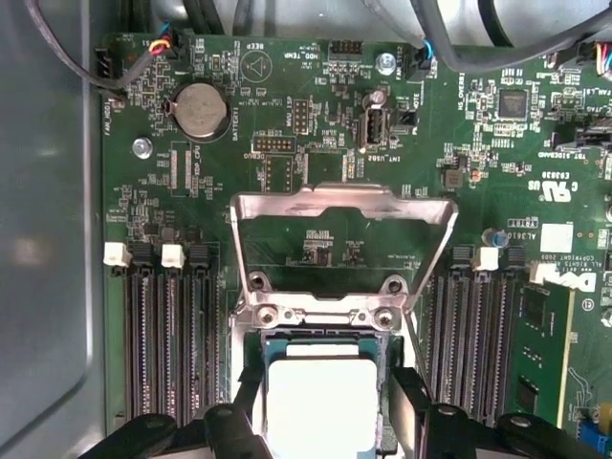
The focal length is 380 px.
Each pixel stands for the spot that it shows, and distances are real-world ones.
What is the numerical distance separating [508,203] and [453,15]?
83 mm

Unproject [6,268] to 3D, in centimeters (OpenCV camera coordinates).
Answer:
(-8.6, 1.0, 10.7)

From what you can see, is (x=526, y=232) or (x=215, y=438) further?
(x=526, y=232)

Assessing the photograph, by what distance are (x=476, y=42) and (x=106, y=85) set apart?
0.149 meters

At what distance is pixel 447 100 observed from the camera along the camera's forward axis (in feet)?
0.496

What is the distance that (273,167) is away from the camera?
0.152 m

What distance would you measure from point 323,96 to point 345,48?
0.019 meters

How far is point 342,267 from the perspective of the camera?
156mm

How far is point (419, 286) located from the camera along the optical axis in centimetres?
15.7

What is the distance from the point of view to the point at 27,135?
113mm

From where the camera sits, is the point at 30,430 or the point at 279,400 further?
the point at 279,400

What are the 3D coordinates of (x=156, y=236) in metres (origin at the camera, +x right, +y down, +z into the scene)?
(-0.061, 0.001, 0.153)

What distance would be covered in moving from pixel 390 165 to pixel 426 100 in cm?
3.0

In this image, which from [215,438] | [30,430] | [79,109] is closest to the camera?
[215,438]

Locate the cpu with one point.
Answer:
(322, 407)

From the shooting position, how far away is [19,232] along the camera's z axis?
0.111 metres

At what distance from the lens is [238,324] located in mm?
154

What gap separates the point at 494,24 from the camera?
151 millimetres
